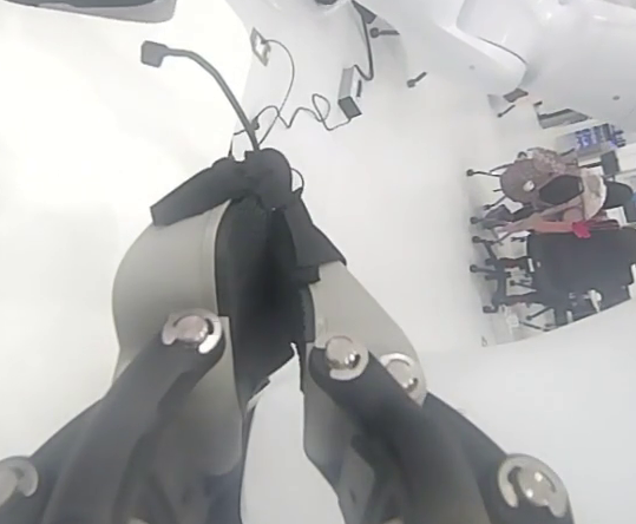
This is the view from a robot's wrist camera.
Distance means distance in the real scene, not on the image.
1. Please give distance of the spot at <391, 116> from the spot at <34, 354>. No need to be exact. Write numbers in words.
ten feet
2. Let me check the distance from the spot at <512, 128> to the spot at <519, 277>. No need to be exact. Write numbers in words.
five feet
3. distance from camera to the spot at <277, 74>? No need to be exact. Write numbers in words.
seven feet
